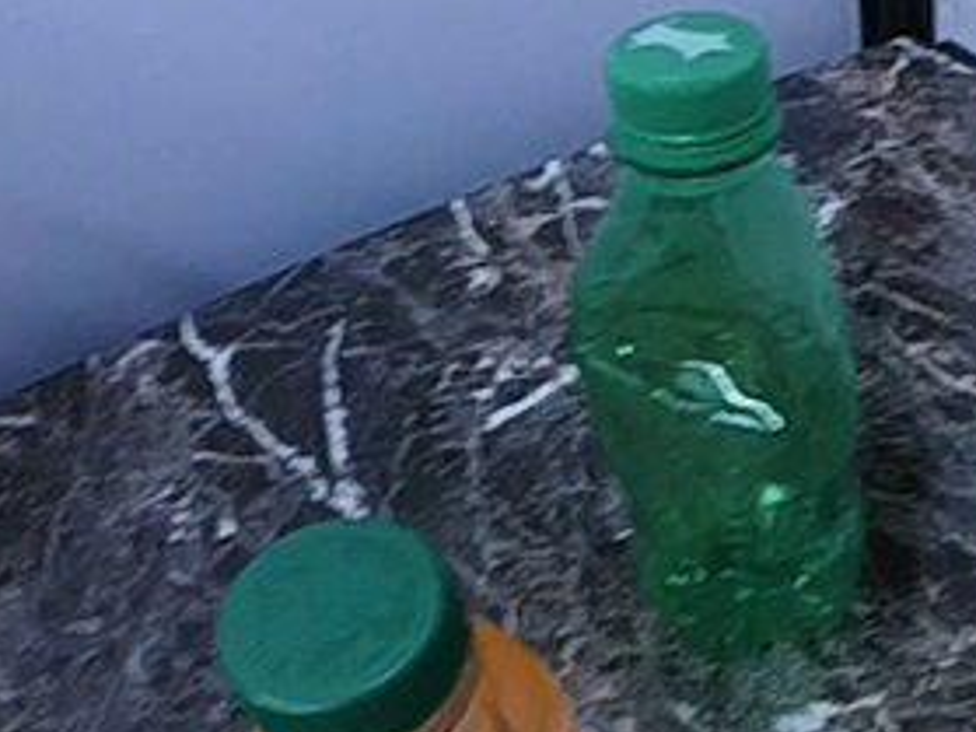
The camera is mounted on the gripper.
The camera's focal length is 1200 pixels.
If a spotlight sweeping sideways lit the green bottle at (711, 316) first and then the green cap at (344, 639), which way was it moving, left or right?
left
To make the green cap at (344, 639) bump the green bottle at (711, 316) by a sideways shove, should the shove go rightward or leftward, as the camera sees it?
rightward
